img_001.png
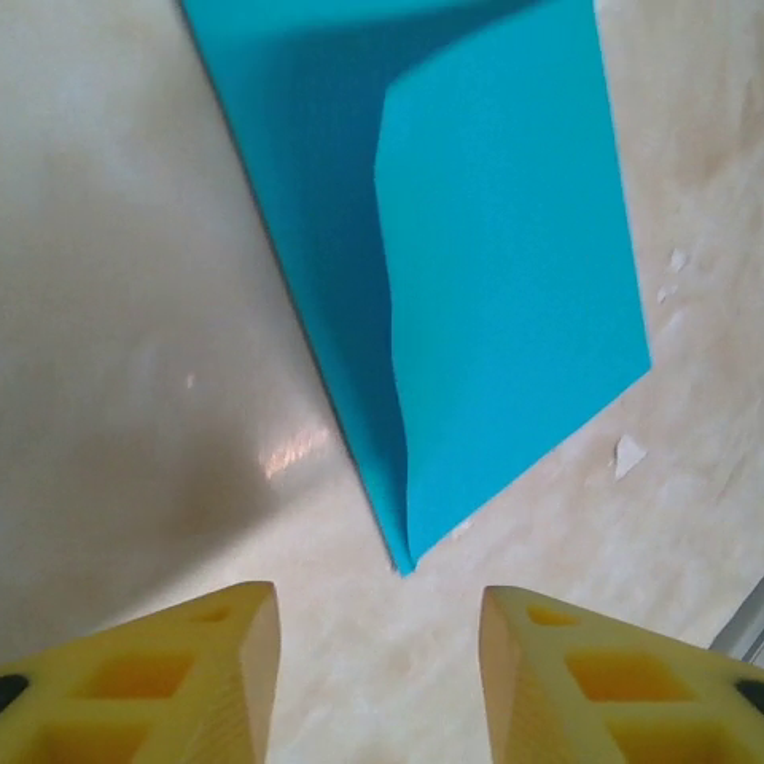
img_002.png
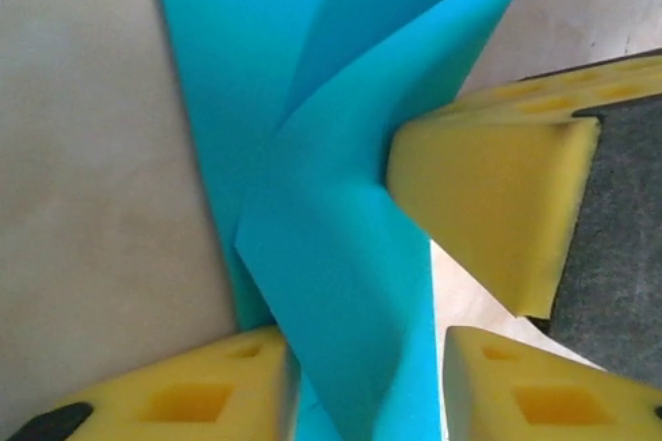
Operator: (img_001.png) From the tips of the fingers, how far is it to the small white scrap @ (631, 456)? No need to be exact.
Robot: approx 0.11 m
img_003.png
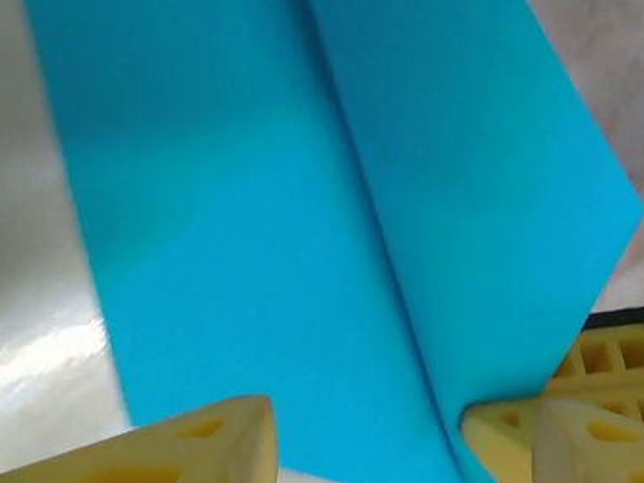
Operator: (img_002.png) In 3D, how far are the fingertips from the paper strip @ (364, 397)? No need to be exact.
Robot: Approximately 0.01 m.
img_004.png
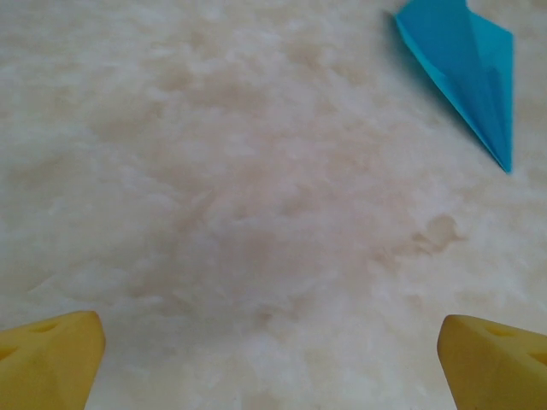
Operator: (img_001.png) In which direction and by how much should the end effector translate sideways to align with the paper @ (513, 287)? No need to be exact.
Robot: 0.03 m right.
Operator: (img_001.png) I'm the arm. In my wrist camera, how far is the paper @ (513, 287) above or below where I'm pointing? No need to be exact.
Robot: 0.03 m up in the tool frame.
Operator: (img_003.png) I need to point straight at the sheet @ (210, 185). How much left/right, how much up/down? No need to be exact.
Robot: About 0.04 m left and 0.02 m up.
